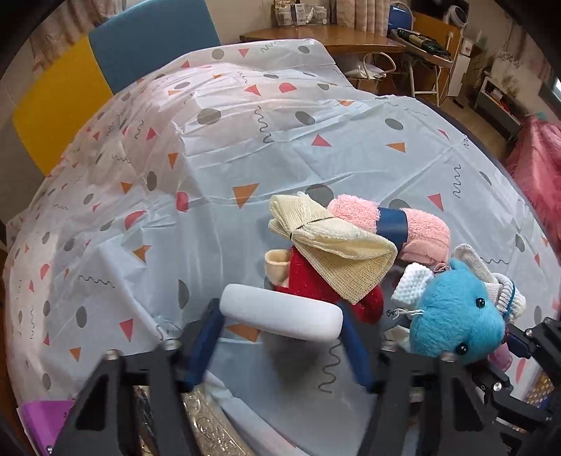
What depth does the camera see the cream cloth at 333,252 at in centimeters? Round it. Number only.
13
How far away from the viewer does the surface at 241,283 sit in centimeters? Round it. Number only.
20
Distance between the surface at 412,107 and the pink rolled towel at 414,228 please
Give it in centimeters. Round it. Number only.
30
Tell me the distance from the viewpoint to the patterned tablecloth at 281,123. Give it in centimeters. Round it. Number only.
26
